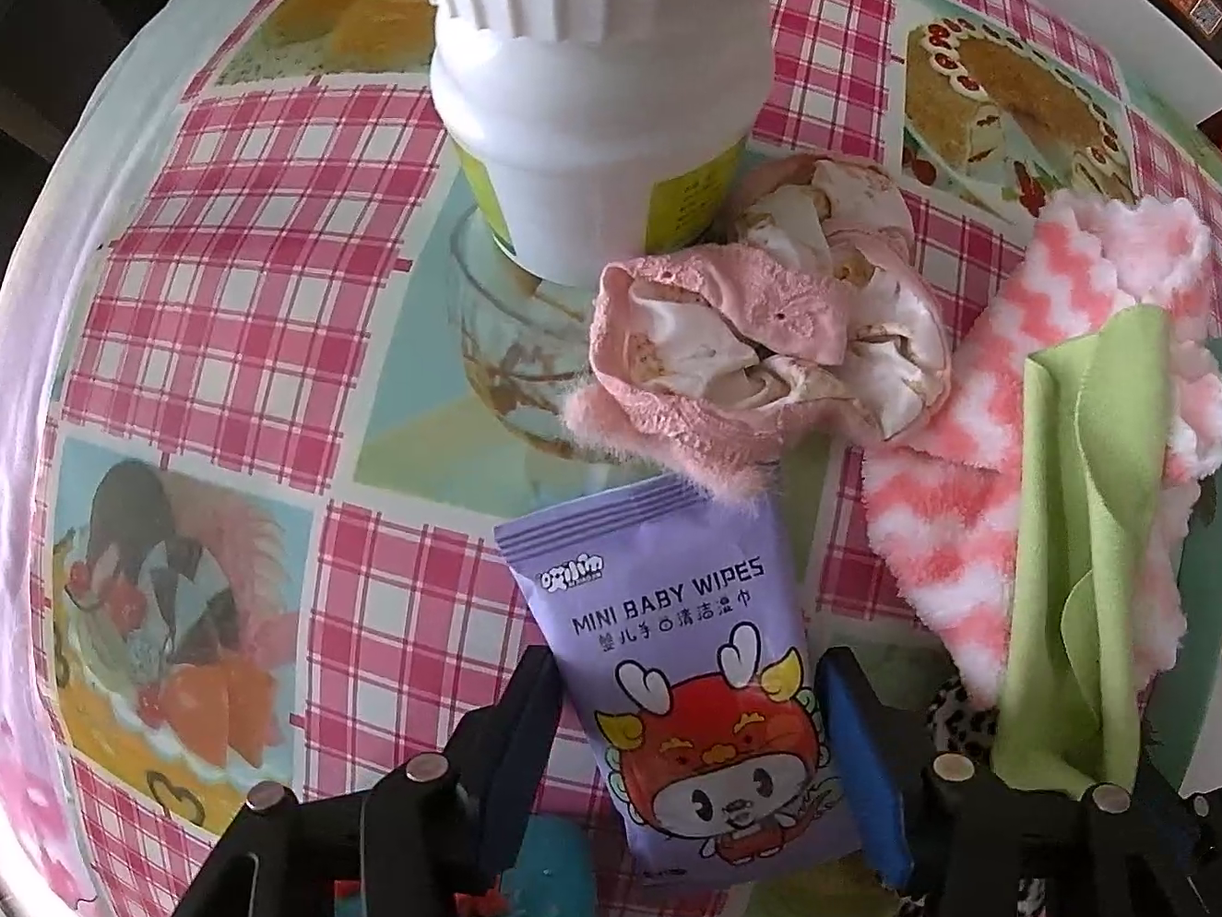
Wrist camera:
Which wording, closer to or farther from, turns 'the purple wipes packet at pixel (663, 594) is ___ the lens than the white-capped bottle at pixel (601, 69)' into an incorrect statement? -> Closer to
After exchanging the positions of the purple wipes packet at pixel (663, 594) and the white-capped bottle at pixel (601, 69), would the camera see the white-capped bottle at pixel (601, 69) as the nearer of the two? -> No
